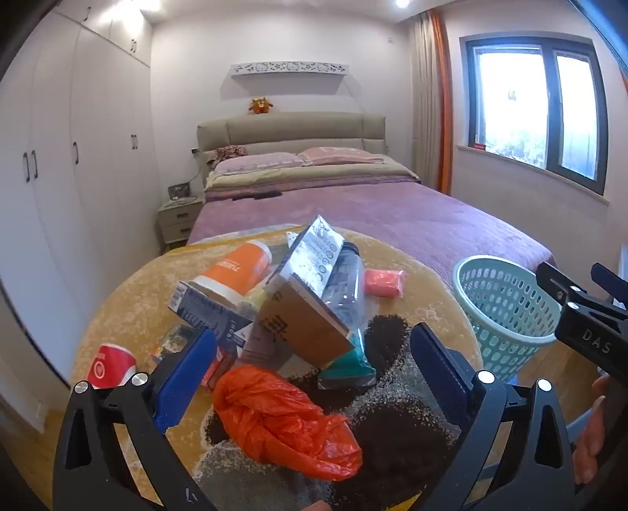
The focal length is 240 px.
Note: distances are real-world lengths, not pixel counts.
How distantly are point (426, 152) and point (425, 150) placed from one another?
0.028m

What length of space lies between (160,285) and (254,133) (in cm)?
201.3

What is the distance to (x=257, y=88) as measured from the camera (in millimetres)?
1880

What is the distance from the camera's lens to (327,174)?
5.610 feet

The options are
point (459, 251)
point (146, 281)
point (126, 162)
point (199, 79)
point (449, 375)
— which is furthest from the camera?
point (199, 79)

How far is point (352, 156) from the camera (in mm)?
1847

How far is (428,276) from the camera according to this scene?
36.0cm

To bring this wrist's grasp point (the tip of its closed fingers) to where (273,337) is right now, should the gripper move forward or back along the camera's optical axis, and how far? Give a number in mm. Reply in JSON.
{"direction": "forward", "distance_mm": 89}

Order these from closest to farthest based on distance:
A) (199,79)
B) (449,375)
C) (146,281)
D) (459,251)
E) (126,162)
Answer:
(449,375) → (146,281) → (459,251) → (126,162) → (199,79)

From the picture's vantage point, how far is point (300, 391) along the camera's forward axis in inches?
6.43

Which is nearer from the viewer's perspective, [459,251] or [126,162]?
[459,251]

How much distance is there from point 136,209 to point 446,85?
306.6 centimetres

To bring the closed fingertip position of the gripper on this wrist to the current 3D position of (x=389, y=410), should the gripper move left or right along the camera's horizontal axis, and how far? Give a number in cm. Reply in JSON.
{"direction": "right", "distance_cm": 7.0}

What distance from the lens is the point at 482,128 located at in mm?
1681

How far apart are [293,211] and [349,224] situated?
33.6 centimetres

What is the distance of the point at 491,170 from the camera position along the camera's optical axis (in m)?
1.635

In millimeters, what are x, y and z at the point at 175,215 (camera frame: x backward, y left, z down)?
(-1911, 1262, -399)

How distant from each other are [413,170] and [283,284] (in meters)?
2.952

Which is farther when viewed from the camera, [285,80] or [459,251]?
[285,80]

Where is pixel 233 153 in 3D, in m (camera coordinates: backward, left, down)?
(-1.852, 0.698, -0.910)

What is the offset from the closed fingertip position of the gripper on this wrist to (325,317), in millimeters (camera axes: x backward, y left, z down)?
(-54, -9, 10)

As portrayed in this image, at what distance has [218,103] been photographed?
1847mm

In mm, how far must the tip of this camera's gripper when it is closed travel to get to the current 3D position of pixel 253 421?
96

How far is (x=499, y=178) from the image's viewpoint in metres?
1.564

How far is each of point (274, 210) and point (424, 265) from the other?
1007 millimetres

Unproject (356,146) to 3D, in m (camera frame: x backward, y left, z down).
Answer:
(-2.248, -0.426, -1.151)

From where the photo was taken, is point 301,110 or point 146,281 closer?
point 146,281
